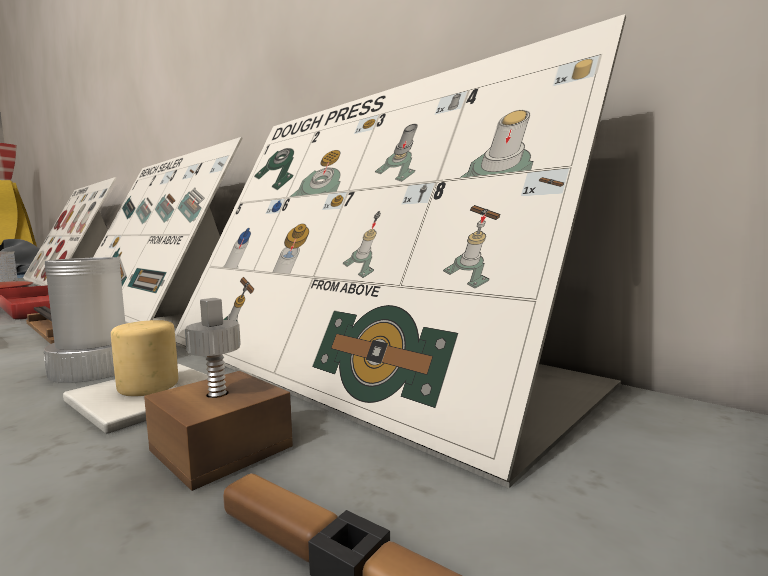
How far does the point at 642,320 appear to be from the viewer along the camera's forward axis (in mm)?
344

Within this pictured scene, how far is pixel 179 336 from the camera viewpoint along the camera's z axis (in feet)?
1.594

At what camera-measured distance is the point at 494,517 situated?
0.190m

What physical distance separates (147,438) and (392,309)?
176 mm

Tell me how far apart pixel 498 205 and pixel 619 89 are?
0.160 meters

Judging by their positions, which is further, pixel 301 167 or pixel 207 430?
pixel 301 167

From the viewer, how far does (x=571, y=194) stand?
0.825 feet

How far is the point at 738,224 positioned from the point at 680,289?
0.057 metres

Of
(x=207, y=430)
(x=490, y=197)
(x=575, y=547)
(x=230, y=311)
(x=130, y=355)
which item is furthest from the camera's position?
(x=230, y=311)

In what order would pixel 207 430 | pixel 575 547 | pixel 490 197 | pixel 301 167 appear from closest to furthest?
pixel 575 547 → pixel 207 430 → pixel 490 197 → pixel 301 167

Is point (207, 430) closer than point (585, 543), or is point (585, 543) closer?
point (585, 543)

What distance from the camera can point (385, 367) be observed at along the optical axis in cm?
28.4

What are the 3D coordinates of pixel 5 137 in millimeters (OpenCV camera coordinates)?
(-2245, -893, 2546)

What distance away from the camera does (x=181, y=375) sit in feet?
1.191

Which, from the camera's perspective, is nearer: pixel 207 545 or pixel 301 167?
pixel 207 545

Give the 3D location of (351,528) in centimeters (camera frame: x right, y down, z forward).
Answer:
(-1.3, 9.4, 16.7)

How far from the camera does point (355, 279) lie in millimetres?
339

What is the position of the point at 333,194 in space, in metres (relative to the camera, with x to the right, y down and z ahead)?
(-0.048, -0.089, 0.410)

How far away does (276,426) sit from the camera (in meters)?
0.246

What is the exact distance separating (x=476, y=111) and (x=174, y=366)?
307 millimetres

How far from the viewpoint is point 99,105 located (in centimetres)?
124.6

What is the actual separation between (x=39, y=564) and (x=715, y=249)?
0.420 meters

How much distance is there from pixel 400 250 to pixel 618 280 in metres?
0.185
